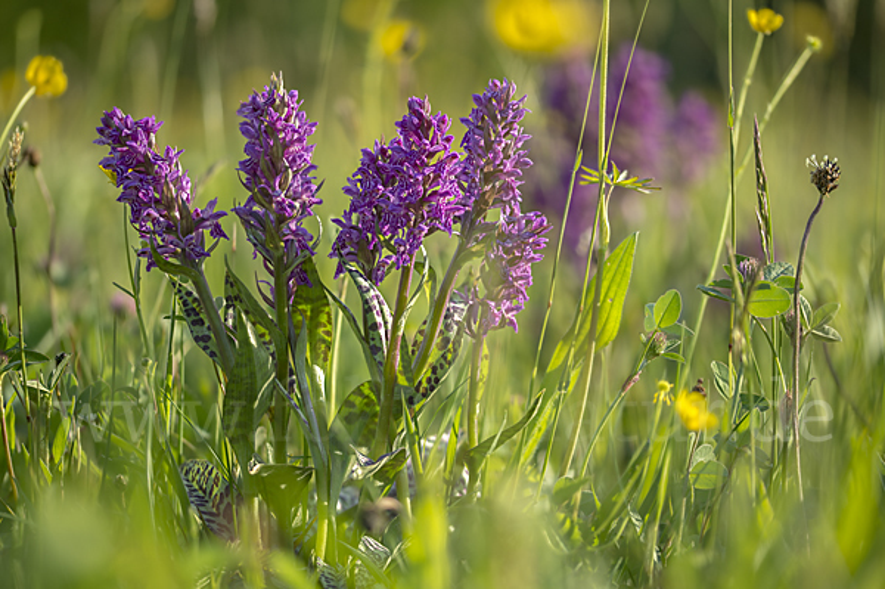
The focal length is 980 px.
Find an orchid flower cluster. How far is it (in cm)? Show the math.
Pixel: (278, 179)
Edge pixels: (272, 78), (289, 297)
Span in the image = sqrt((289 - 272)^2 + (297 - 78)^2) = 220 px
Real span ≈ 7.0 cm
Distance from the camera = focal length * real span / span in the image = 980 * 7.0 / 220 = 31.2 cm
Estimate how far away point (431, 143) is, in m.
0.31
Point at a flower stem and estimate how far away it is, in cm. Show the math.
Pixel: (280, 360)
Edge pixels: (280, 462), (282, 254)
Span in the image = sqrt((282 - 280)^2 + (462 - 254)^2) = 208 px
Real span ≈ 6.9 cm
Distance from the camera = focal length * real span / span in the image = 980 * 6.9 / 208 = 32.5 cm
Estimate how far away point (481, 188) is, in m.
0.32
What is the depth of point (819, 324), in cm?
35.2
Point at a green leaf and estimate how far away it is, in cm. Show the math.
Pixel: (241, 394)
Edge pixels: (241, 465), (244, 316)
Span in the image = sqrt((244 - 241)^2 + (465 - 316)^2) = 149 px
Real span ≈ 4.8 cm
Distance from the camera = focal length * real span / span in the image = 980 * 4.8 / 149 = 31.6 cm
